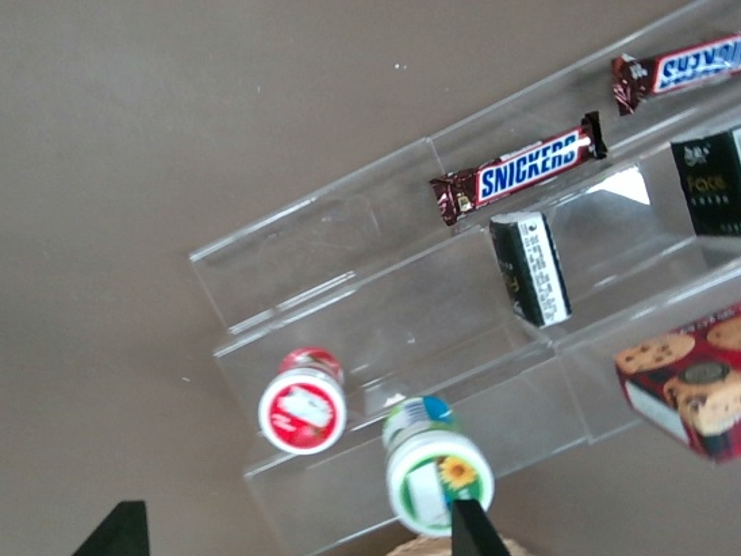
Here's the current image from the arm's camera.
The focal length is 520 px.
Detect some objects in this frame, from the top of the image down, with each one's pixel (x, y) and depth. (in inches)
brown chocolate bar: [460, 192]; 16.9 in
small black box: [525, 249]; 13.3 in
white plastic object: [303, 410]; 13.1 in
white plastic object: [432, 464]; 10.7 in

